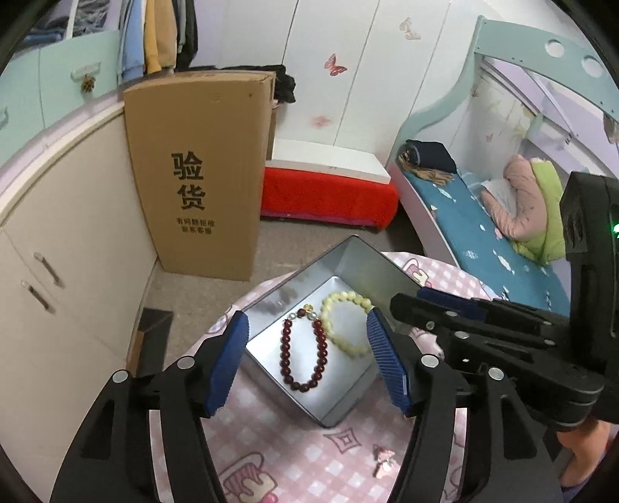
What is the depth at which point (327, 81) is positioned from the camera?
40.53 inches

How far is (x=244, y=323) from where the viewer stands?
11.3 centimetres

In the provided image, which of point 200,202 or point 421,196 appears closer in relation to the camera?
point 200,202

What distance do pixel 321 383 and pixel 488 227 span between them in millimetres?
1376

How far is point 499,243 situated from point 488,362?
4.431ft

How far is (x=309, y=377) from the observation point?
0.609 feet

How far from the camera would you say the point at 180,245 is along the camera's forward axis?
88.8 centimetres

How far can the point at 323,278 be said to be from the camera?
9.36 inches

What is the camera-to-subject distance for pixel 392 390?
75 millimetres

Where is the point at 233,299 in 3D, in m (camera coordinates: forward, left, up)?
(1.007, 0.313, -0.181)

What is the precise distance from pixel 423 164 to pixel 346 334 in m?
1.256

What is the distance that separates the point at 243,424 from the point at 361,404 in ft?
0.333

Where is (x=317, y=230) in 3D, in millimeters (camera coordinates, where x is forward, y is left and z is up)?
(1375, -69, 159)

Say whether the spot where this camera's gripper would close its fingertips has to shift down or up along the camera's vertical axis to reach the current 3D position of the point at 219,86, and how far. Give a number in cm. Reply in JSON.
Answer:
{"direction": "up", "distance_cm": 46.5}

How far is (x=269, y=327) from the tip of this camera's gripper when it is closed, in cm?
9.3

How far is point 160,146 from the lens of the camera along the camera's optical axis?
56.5cm

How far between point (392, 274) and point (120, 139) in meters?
0.801

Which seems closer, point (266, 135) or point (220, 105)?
point (220, 105)

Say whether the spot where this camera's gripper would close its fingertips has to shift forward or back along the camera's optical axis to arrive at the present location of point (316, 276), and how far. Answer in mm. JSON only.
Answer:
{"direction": "forward", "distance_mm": 84}

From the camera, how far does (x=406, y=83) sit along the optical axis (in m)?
1.013

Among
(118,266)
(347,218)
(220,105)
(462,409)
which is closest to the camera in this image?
(462,409)

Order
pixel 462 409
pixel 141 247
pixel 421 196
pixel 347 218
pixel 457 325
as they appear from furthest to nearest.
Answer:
pixel 347 218, pixel 421 196, pixel 141 247, pixel 462 409, pixel 457 325

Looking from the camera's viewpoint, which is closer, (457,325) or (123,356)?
(457,325)

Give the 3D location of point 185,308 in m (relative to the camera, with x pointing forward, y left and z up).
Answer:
(0.921, 0.513, -0.217)

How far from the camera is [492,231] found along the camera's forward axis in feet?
3.413

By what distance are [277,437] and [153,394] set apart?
134 mm

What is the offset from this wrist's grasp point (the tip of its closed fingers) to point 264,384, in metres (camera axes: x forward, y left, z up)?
(0.021, 0.029, -0.055)
